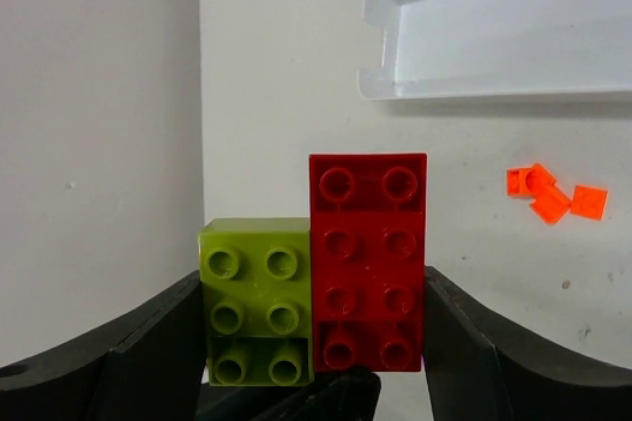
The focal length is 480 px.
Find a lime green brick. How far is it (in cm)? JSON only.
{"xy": [257, 300], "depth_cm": 13.0}
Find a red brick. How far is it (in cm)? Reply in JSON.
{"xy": [366, 262], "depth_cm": 12.9}
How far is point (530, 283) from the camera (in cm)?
28.0
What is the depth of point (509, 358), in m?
0.08
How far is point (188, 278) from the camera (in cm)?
13.4
